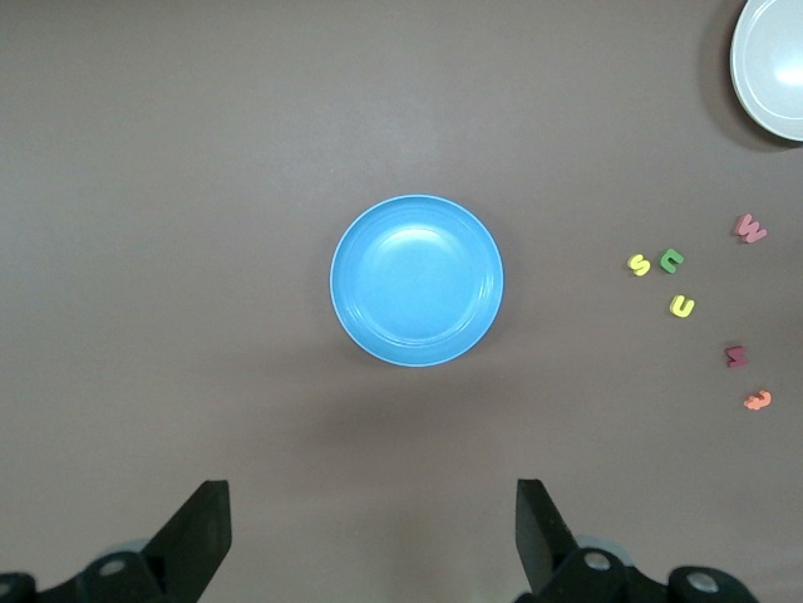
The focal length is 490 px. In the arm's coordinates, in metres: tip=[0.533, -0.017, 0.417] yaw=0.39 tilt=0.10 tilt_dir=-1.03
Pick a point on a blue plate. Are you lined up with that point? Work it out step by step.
Blue plate: pixel (417, 282)
Where the gripper would land: (391, 293)
Error right in the picture ≈ 0.031 m
Error up in the picture ≈ 0.012 m
Picture right, in the arm's axes = (cos(yaw), sin(yaw)) = (cos(0.39), sin(0.39)) = (0.925, 0.380)
Picture up, in the arm's axes = (-sin(yaw), cos(yaw)) = (-0.380, 0.925)
Move = error right * picture right + error up * picture up = 0.031 * (0.925, 0.380) + 0.012 * (-0.380, 0.925) = (0.024, 0.023) m
New position = tip + move = (0.533, -0.017) + (0.024, 0.023) = (0.557, 0.006) m
Distance to move = sqrt(0.024^2 + 0.023^2) = 0.033 m
Lined up (within 0.02 m)? 0.033 >= 0.02, so no
